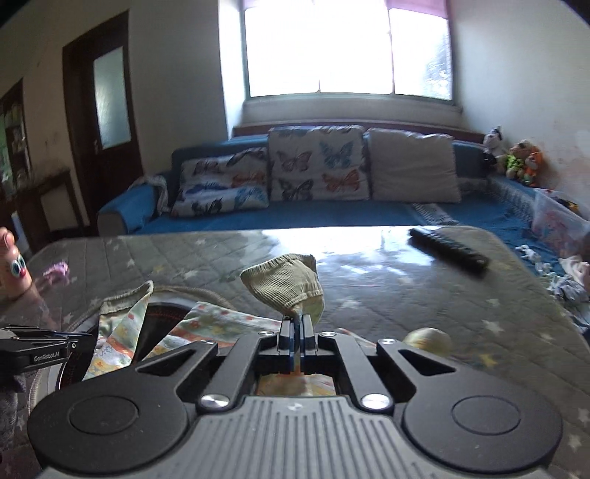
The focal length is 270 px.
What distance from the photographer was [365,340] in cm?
27.9

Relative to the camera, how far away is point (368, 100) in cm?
212.2

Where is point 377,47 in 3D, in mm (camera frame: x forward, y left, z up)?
(1938, -773, 1951)

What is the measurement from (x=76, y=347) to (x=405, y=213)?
1.518 metres

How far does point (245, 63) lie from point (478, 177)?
222.3cm

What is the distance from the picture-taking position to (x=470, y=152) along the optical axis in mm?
1531

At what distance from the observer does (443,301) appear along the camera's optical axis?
1.071ft

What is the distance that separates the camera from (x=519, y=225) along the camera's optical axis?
1.145 meters

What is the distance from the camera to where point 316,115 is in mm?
2216

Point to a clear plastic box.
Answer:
(556, 220)

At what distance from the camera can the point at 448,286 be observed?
351 mm

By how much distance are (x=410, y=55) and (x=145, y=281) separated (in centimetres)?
282.9

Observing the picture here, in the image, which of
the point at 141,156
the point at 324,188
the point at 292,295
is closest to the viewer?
the point at 292,295

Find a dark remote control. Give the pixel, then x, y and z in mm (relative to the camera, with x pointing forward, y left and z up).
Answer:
[449,251], at (414, -263, 7)

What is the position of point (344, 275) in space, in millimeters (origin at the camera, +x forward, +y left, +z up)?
(396, -72, -29)

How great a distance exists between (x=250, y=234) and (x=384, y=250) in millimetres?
255

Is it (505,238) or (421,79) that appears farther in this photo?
(421,79)

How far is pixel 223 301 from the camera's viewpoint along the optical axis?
0.357m

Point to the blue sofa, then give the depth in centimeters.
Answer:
(257,217), 144.9 centimeters

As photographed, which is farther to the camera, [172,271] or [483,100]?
[483,100]
